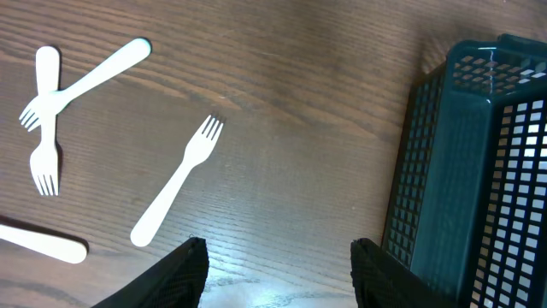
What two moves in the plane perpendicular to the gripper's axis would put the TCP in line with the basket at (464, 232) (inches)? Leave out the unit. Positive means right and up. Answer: [8.7, -5.9]
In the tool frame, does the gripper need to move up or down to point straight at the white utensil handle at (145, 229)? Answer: down
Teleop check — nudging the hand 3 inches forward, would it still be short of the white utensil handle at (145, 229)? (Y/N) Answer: Y
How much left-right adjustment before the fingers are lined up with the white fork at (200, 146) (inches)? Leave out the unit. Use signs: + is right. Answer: -3.2
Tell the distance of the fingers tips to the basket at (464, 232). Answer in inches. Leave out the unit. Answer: 12.6
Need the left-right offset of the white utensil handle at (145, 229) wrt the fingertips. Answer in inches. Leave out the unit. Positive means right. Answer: -5.6
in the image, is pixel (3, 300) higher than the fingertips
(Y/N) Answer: N
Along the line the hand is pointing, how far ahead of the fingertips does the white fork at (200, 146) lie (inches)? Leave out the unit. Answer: 8.1
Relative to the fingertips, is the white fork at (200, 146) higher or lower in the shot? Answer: higher
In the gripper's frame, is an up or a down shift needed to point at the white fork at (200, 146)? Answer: down
